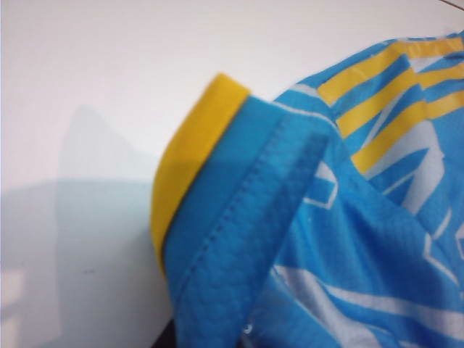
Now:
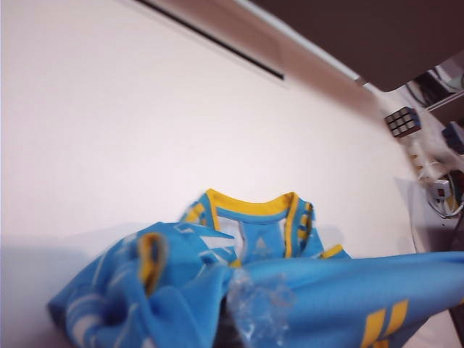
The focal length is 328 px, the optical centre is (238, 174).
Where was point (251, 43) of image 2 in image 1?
out of view
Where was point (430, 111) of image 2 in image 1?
out of view
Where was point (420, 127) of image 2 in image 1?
out of view
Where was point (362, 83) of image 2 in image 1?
out of view
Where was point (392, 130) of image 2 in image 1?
out of view
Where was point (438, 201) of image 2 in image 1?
out of view
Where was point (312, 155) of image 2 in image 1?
out of view
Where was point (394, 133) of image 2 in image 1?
out of view
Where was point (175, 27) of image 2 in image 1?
out of view
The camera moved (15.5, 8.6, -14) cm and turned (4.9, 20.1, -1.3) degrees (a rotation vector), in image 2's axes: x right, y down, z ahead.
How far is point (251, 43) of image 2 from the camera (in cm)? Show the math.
Match in image 1: out of view, so can't triangulate
Depth: about 56.8 cm
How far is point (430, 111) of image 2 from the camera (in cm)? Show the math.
Match in image 1: out of view, so can't triangulate
Depth: about 98.1 cm
